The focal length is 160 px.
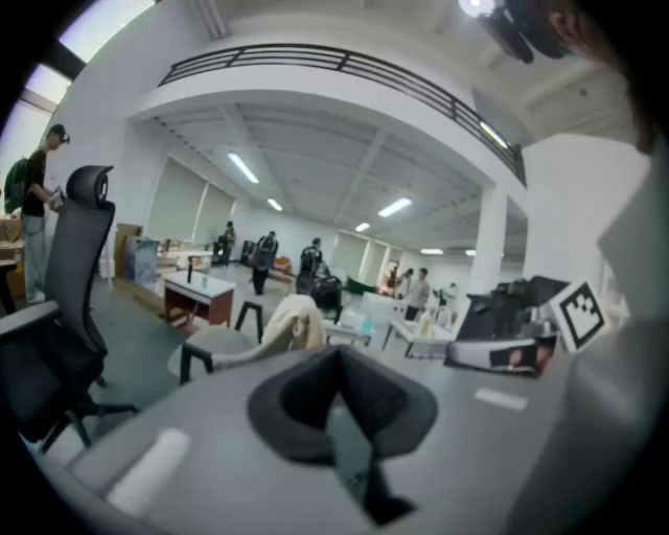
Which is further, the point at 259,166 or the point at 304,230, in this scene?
the point at 304,230

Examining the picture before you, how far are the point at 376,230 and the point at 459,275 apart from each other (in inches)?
134.86

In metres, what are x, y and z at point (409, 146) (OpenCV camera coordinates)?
(0.941, -1.544, 1.588)

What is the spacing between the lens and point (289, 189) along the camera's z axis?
4.29 metres

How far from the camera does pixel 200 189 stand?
316.4 cm

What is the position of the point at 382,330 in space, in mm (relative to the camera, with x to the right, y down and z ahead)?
(1045, 1394, 3274)

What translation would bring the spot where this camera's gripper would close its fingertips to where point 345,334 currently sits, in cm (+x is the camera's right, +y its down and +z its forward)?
(7.6, 48.1, 108.5)

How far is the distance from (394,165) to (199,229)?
16.943ft

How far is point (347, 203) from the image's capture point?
3784 mm

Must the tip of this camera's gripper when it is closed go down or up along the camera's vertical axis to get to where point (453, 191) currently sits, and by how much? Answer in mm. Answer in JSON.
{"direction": "up", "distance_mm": 1363}

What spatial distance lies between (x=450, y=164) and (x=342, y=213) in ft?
11.69

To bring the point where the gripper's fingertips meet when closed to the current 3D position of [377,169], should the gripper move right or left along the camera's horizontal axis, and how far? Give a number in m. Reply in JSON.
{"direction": "right", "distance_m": 0.713}

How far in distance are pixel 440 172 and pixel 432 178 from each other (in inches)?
8.12

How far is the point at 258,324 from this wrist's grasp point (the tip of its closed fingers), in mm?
876

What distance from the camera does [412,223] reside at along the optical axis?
4.31 m

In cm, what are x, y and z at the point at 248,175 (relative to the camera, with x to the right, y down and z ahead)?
(-183.5, -197.9, 279.0)

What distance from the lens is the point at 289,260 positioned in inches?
225.92

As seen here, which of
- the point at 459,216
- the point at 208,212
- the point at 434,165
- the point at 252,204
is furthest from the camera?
the point at 252,204

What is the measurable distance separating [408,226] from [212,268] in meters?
6.30

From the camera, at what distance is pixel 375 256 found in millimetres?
5775

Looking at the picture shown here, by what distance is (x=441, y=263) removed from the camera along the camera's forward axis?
18.050 ft

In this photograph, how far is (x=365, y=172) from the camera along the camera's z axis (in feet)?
7.37

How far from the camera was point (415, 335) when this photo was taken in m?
1.32

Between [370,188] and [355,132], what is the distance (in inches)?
60.43

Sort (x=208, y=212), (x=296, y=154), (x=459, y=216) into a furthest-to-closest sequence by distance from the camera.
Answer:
1. (x=208, y=212)
2. (x=459, y=216)
3. (x=296, y=154)

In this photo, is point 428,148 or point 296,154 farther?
point 296,154

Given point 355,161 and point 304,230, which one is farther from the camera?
point 304,230
